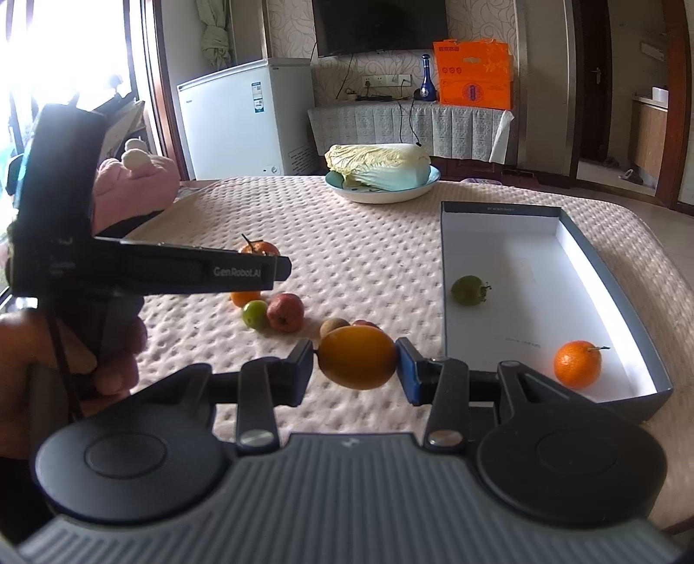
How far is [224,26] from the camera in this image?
2.003m

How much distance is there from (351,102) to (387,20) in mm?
657

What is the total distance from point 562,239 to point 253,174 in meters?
2.004

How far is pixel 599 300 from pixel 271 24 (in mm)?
2767

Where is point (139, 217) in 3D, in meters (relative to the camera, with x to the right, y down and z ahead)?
(-0.428, -0.098, 0.538)

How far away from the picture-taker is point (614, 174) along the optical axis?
7.107ft

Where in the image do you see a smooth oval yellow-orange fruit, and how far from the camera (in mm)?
[357, 362], 122 mm

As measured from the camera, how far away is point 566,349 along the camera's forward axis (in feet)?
0.638

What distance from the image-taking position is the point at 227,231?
19.25 inches

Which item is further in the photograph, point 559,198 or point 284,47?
point 284,47

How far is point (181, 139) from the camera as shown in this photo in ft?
7.105

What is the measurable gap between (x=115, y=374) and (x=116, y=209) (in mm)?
523

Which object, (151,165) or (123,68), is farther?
(123,68)

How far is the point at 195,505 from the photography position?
0.118ft

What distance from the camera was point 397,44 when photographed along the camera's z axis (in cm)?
175.7

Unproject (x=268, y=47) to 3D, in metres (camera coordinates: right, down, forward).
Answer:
(-0.672, -1.753, 2.077)

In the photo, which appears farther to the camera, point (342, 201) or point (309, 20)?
point (309, 20)

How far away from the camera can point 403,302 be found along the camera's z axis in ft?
1.012
